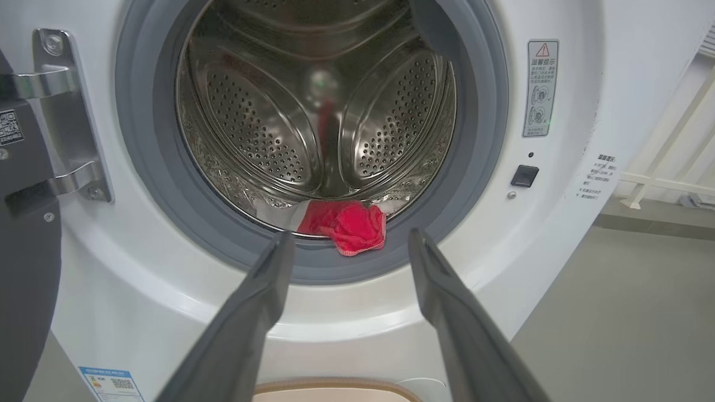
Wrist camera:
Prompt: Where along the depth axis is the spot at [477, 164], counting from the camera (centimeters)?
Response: 28.6

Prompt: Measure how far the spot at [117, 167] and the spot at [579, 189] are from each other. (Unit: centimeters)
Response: 42.0

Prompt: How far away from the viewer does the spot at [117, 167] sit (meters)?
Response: 0.241

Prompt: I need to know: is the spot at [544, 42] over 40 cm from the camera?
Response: no

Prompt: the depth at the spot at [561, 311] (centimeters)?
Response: 88.8

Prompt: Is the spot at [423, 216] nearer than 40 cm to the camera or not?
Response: yes

